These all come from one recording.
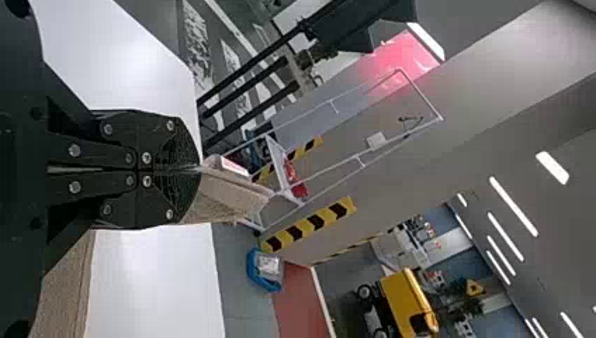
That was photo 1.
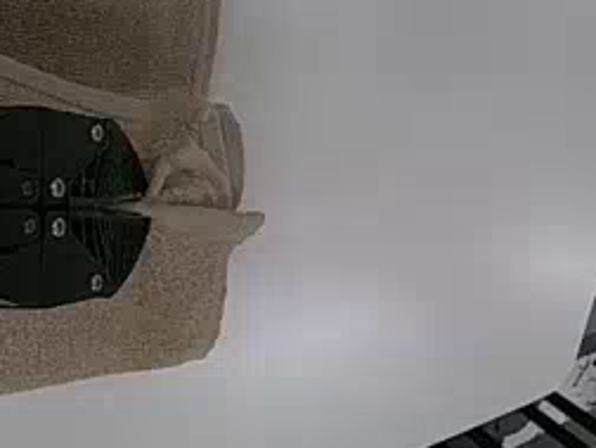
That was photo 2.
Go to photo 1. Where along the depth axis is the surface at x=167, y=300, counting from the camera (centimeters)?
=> 43 cm
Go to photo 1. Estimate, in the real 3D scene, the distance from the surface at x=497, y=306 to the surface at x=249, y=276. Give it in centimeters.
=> 1269 cm
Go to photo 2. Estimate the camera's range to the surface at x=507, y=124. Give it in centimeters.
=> 42 cm
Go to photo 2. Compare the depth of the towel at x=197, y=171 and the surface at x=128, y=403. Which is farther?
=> The surface at x=128, y=403
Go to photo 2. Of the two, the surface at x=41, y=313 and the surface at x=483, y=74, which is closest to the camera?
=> The surface at x=41, y=313
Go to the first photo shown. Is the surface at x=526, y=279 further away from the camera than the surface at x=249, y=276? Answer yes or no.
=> Yes
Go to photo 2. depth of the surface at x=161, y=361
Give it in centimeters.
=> 29 cm
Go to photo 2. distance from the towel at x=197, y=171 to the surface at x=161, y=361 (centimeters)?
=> 11 cm
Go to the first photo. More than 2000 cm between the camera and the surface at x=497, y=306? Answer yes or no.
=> No
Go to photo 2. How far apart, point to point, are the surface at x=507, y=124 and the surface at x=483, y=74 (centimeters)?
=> 6 cm
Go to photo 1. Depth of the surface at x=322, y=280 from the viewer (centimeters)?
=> 321 cm
